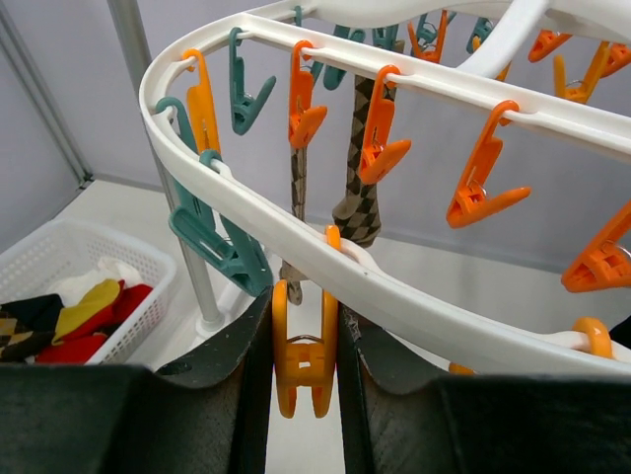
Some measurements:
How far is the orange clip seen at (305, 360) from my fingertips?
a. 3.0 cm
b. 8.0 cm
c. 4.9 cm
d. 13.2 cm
a.

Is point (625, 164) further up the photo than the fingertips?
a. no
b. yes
b.

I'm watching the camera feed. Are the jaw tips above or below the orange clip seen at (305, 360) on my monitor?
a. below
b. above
b.

